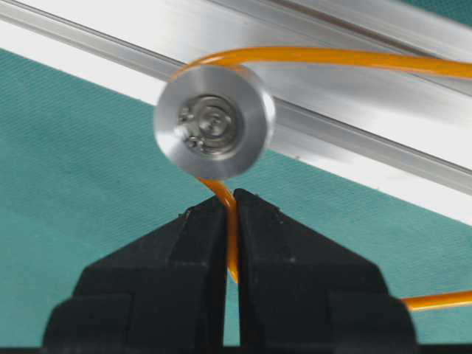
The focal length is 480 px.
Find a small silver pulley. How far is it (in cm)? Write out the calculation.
Position in the image: (215, 110)
Edges: (153, 122), (273, 122)
Size in pixels = 273 - 153 = 120 px
Real size ≈ 3.5 cm
Distance = focal length · real size / size in pixels = 480 · 3.5 / 120 = 14.0 cm
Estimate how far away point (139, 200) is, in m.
0.226
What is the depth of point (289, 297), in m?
0.077
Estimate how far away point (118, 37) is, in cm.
17.3
